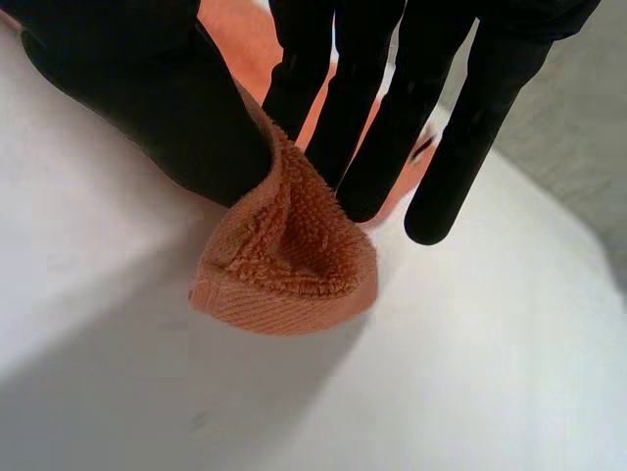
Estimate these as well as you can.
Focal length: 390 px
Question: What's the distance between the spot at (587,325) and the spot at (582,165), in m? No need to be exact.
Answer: Roughly 0.32m.

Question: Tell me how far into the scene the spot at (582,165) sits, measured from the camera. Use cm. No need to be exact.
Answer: The camera is 55cm from the spot at (582,165).

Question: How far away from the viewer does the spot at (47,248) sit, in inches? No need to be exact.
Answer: That's 5in.

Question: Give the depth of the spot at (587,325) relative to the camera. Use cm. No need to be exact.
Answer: The camera is 33cm from the spot at (587,325).

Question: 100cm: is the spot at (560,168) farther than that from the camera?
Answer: No.

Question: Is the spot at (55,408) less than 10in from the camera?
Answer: Yes.

